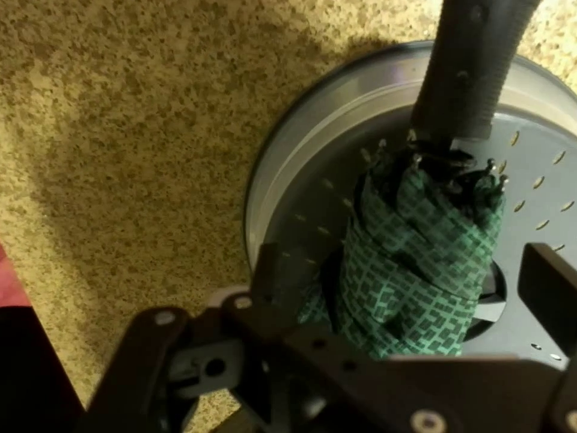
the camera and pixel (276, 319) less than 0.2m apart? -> Yes.
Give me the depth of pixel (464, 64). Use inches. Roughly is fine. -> Approx. 6in.
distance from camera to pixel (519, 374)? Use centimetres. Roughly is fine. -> Approx. 9cm.
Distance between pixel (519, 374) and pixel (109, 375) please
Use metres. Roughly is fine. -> Approx. 0.08m.
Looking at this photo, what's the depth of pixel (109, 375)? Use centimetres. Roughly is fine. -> Approx. 9cm.
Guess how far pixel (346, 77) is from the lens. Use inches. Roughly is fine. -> Approx. 10in.
